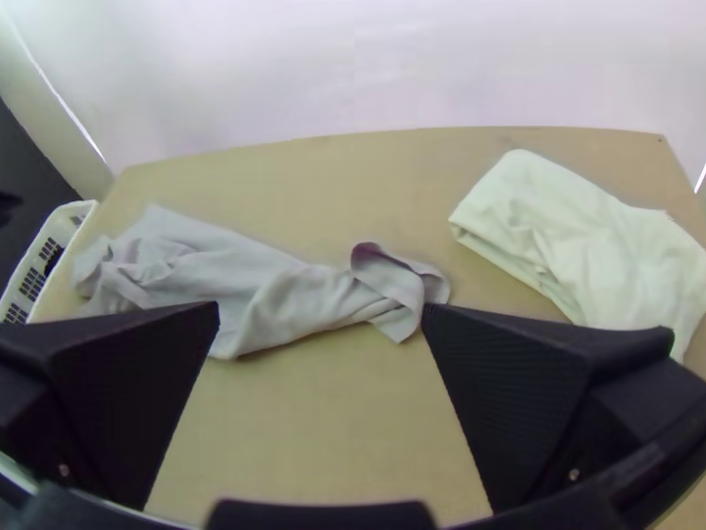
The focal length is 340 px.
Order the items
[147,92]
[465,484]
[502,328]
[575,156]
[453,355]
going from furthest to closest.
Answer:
[147,92] → [575,156] → [465,484] → [453,355] → [502,328]

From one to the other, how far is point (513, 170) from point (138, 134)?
0.980m

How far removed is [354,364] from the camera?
0.321m

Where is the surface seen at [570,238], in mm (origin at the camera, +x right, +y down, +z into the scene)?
(217, -19, 285)

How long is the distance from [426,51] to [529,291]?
422mm

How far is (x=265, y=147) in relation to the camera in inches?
22.74

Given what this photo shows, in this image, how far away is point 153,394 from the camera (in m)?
0.066

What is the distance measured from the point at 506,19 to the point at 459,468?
1.949ft

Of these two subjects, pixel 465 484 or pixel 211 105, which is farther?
pixel 211 105

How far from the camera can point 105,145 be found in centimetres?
88.0

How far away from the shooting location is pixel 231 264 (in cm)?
41.1

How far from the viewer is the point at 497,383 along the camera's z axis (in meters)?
0.070

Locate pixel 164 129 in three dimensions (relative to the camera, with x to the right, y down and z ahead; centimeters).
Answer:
(-51.6, -36.4, 76.4)

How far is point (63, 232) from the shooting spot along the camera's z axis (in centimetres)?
82.7

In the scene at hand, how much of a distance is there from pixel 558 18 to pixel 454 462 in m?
0.611

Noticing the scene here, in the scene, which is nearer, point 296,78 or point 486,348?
point 486,348

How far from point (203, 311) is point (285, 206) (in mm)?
394

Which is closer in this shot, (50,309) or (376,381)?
(376,381)

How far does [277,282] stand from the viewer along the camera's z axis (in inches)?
13.85

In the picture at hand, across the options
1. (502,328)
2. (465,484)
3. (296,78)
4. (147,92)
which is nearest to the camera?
(502,328)

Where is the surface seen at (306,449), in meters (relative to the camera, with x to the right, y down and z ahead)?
(-0.040, 0.175, 0.283)

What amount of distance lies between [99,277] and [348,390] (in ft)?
1.455

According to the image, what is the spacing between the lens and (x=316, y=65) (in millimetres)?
543
